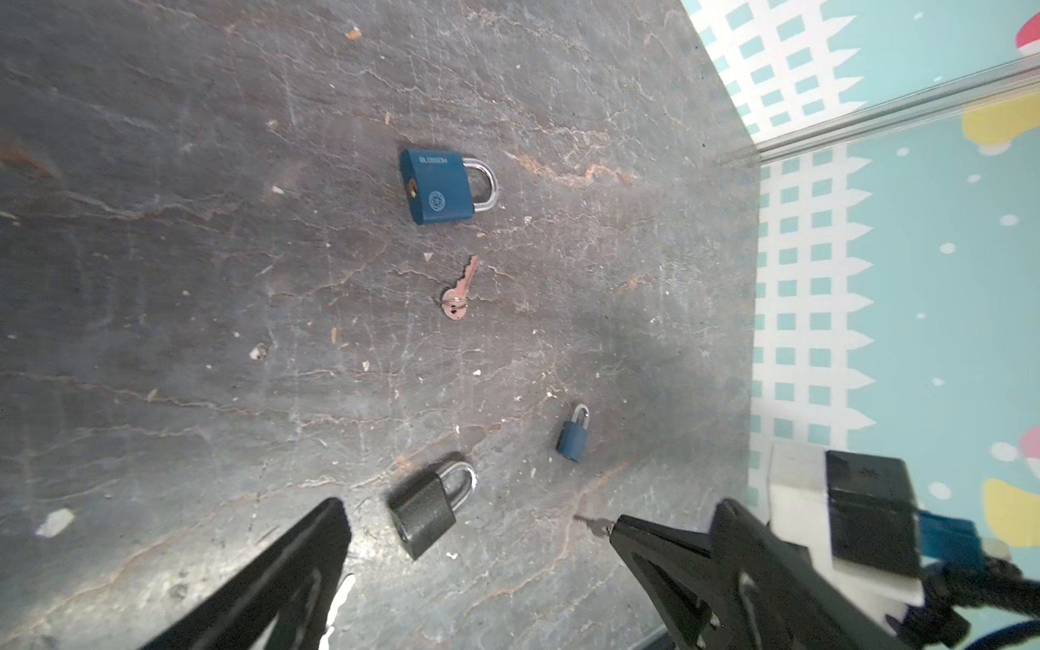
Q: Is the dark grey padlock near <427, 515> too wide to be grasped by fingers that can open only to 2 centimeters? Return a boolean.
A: true
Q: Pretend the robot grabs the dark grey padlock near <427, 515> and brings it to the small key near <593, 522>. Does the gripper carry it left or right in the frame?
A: right
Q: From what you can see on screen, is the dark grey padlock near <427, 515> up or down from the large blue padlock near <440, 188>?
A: down
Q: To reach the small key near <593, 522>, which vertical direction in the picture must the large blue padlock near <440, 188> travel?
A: down
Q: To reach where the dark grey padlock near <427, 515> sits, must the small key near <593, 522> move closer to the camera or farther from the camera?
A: closer
